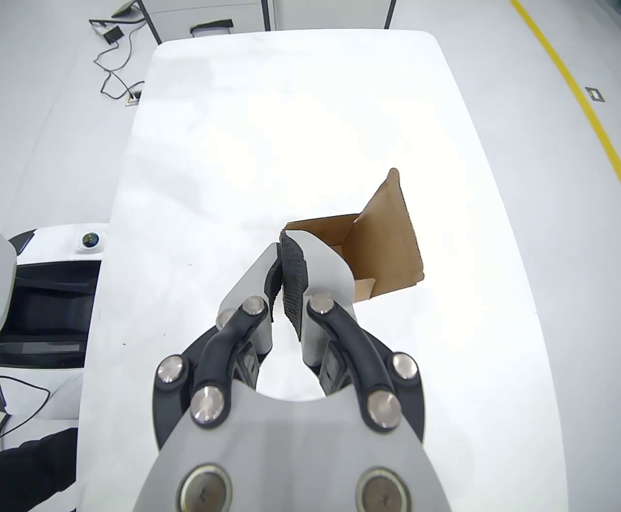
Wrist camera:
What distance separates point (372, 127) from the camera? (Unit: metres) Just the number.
0.397
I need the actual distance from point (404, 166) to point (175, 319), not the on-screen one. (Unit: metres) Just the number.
0.411
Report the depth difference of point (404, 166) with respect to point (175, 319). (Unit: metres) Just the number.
0.068
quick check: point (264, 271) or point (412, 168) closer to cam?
point (264, 271)
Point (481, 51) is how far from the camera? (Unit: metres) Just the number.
1.390
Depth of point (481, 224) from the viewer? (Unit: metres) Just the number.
0.341
